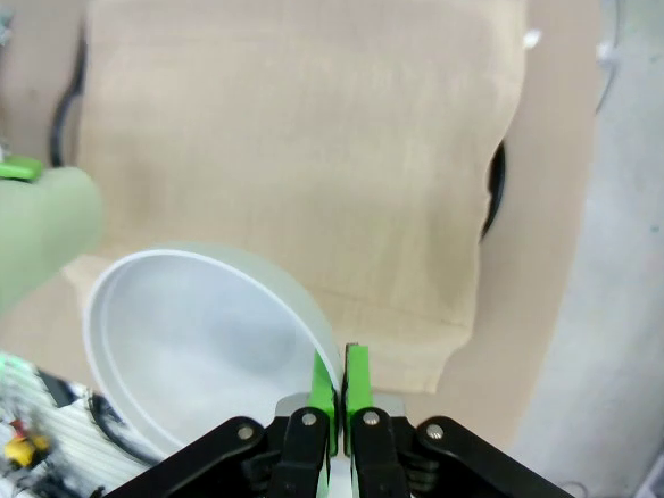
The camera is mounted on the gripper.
**Depth estimate for the spot at pixel 148,355, please. Tell me briefly.**
It's 168 millimeters away.

**which of the spot at pixel 164,331 and the spot at pixel 628,83 does the camera see from farther away
Tell me briefly.**
The spot at pixel 628,83 is the farther one.

**does the spot at pixel 300,110 sit further than 610 millimeters away from the lens**
no

